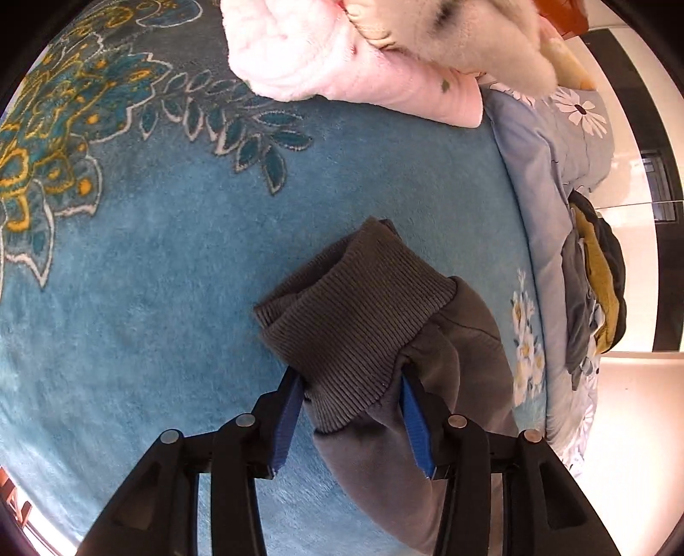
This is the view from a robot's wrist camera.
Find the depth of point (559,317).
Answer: It's roughly 0.360 m from the lens.
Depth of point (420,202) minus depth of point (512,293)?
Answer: That's about -0.100 m.
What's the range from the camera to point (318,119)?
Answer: Around 0.148 m.
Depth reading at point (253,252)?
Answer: 0.127 m from the camera.
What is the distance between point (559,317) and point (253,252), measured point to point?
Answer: 0.503 m
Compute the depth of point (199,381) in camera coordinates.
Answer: That's 0.109 m.
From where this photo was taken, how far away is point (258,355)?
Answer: Somewhere near 0.126 m.
